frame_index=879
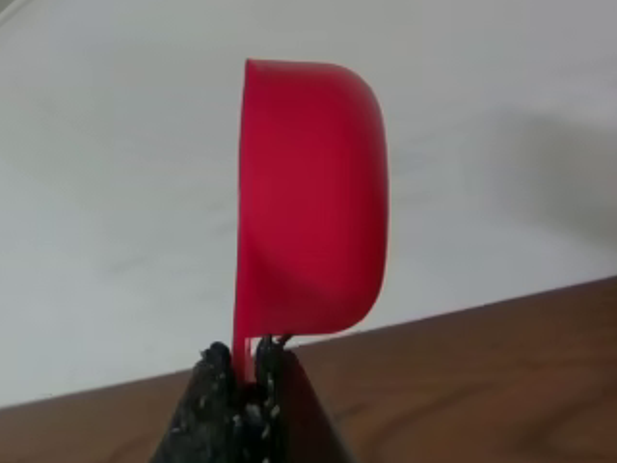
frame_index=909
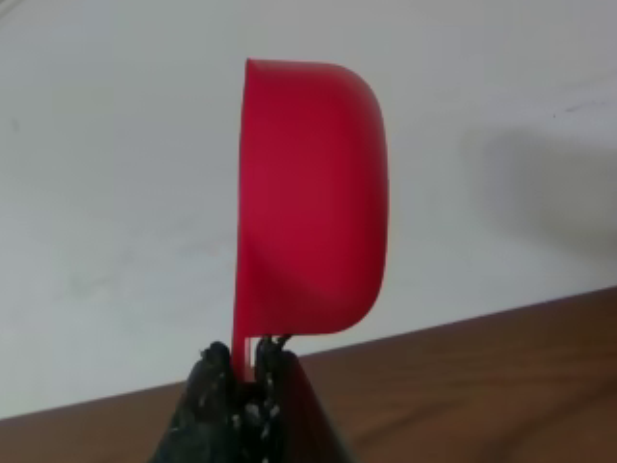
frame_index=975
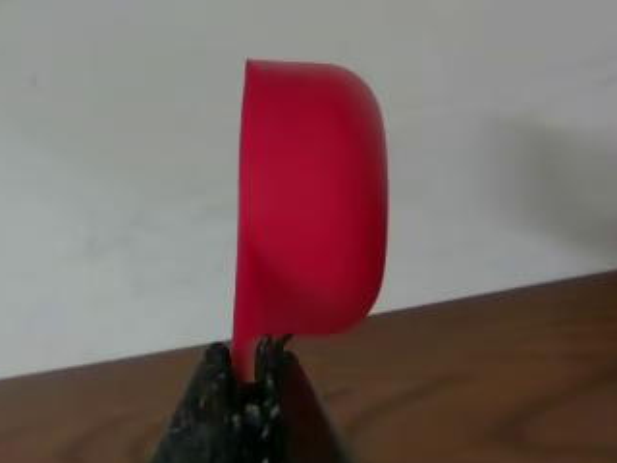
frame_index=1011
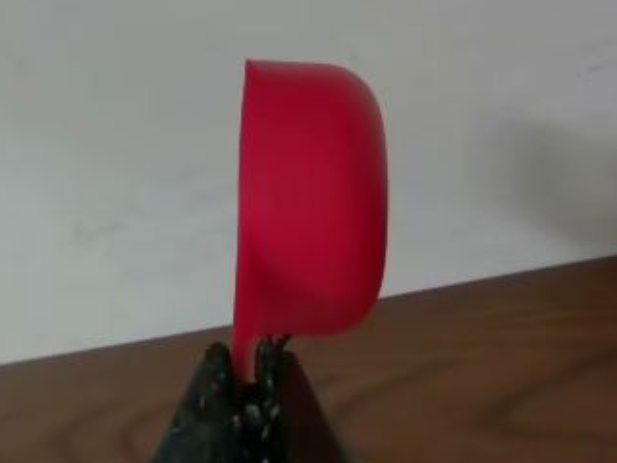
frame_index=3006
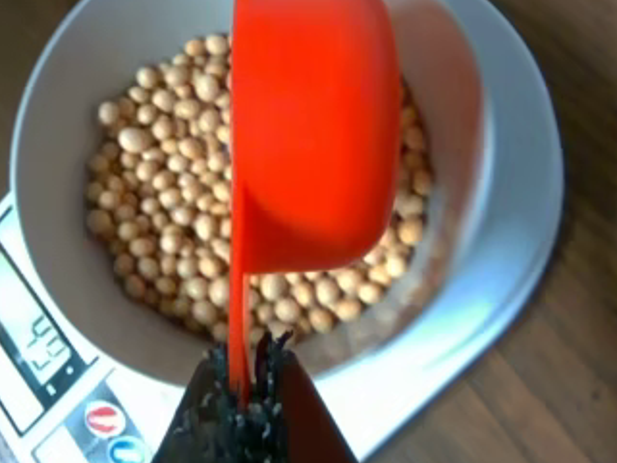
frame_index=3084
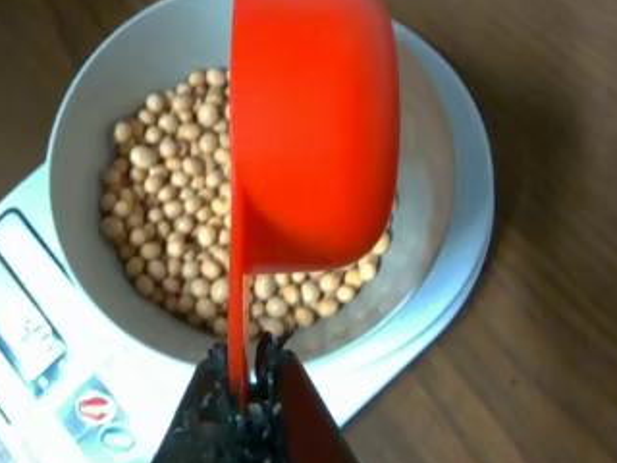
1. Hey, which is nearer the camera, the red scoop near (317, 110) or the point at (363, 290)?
the red scoop near (317, 110)
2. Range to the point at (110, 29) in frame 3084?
28.2 centimetres
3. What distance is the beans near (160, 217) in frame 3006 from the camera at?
18.1 centimetres
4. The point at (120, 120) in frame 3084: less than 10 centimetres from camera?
nope
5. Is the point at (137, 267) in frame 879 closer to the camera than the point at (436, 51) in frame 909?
nope
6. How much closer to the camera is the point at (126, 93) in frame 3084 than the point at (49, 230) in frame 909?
28.1 centimetres
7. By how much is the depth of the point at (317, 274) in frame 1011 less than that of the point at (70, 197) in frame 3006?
7.2 centimetres
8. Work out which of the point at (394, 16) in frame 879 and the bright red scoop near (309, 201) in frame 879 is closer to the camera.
the bright red scoop near (309, 201) in frame 879
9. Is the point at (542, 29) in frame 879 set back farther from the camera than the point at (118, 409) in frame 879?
nope
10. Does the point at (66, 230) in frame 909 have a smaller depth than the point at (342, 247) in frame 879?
nope
